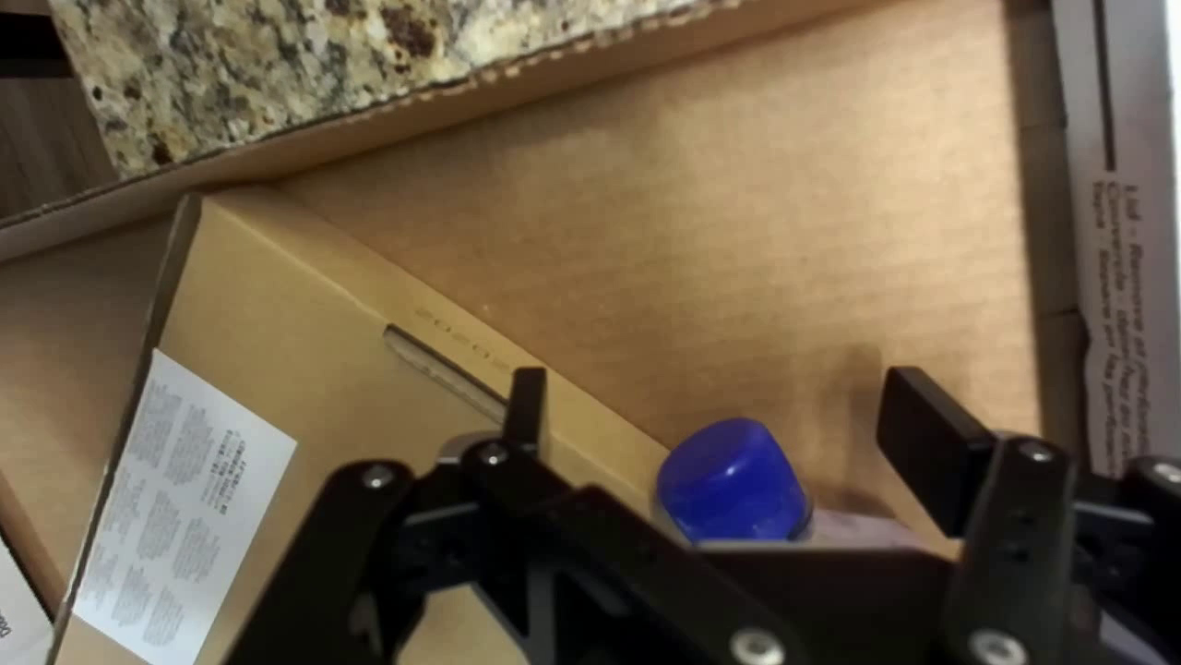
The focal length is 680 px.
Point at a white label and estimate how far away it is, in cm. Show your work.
Location: (203, 463)
Endpoints: (112, 487), (246, 550)
Apparent size = √((246 − 112)² + (550 − 487)²) = 148 px
Actual size ≈ 4.6 cm
Depth = focal length × actual size ÷ apparent size = 680 × 4.6 ÷ 148 = 21.1 cm
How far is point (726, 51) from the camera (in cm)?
16.0
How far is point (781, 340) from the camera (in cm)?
18.0
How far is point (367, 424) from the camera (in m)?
0.18
